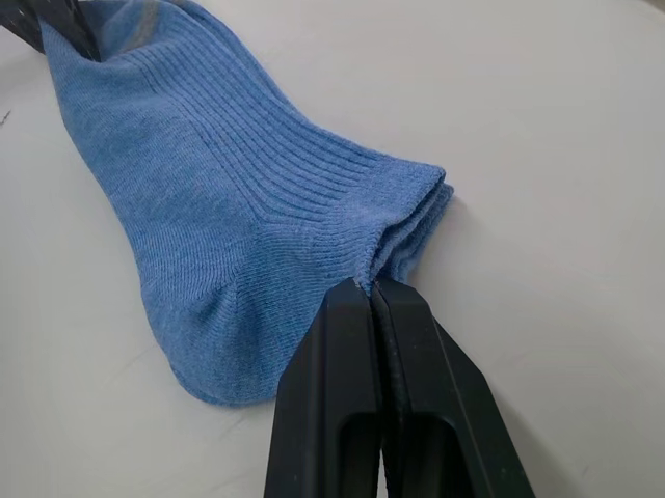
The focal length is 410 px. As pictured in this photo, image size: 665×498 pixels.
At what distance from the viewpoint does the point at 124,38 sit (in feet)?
0.596

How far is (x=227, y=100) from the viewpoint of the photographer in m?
0.157

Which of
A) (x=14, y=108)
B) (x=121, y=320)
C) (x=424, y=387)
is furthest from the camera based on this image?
(x=14, y=108)

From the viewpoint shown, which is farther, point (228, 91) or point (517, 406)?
point (228, 91)

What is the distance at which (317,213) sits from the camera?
0.395 feet

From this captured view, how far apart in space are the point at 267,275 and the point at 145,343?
0.049 metres

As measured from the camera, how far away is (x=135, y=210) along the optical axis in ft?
0.476

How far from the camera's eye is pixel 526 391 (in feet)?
0.330

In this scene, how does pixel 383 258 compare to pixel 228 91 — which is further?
pixel 228 91

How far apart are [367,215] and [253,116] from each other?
0.068 meters

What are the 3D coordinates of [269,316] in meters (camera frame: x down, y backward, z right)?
(0.019, -0.114, -0.017)

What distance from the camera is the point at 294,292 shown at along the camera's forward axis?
0.372ft

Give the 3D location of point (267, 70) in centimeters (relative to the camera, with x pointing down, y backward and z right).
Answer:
(-7.9, -17.8, -2.8)

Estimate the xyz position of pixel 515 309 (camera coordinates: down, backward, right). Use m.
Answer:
(0.017, -0.109, 0.050)

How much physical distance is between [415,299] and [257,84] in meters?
0.115

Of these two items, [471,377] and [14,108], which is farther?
[14,108]

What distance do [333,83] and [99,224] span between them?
109 mm

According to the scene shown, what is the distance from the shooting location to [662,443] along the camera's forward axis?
91 millimetres

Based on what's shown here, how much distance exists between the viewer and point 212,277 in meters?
0.120

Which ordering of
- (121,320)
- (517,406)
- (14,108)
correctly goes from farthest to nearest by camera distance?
(14,108) > (121,320) > (517,406)

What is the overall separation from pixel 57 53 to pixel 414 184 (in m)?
0.170

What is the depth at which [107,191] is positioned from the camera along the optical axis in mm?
154

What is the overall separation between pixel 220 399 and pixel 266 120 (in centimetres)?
9.6
